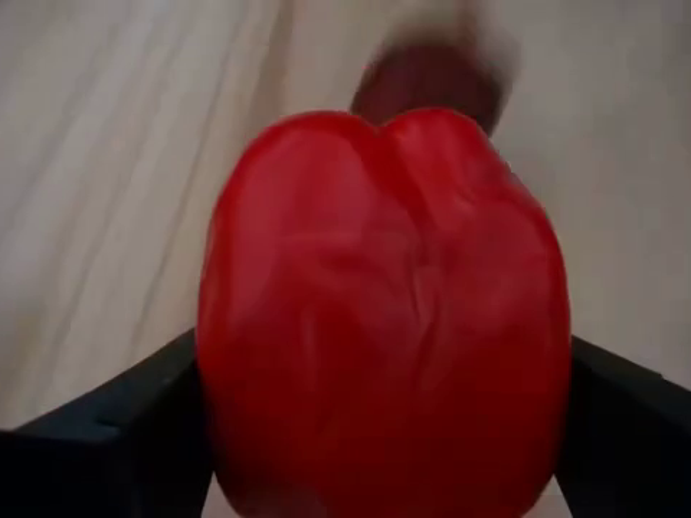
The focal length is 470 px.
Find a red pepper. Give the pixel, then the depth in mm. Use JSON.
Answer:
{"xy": [385, 311], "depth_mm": 68}

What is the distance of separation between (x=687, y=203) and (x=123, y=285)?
318 mm

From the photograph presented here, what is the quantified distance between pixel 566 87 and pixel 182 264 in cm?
27.0

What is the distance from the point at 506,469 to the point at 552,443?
0.49 inches

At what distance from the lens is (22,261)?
26.3 cm

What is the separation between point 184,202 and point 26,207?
3.91 inches

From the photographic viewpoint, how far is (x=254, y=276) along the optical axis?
7.1 cm

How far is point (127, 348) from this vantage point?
23.4cm

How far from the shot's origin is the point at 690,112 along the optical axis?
11.60 inches

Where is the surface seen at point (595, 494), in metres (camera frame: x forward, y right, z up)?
(0.078, 0.042, -0.040)

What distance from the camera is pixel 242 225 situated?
74 millimetres

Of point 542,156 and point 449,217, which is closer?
point 449,217

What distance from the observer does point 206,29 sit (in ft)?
1.171

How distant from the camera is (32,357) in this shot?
234 mm

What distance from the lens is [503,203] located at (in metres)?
0.076

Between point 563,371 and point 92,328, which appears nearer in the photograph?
point 563,371

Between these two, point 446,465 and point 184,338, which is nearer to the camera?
point 446,465

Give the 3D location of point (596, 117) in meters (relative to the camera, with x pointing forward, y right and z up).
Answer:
(0.296, 0.160, 0.090)
